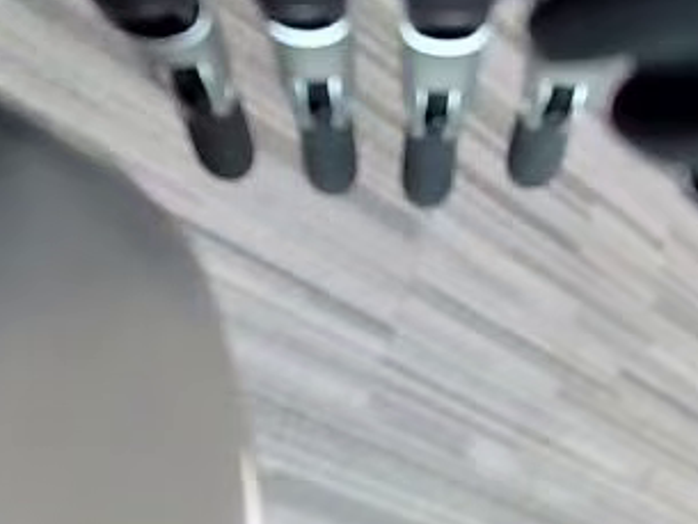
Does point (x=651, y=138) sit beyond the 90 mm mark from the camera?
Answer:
yes
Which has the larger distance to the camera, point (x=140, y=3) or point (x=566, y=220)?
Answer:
point (x=566, y=220)
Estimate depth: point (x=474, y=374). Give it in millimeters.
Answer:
714 mm
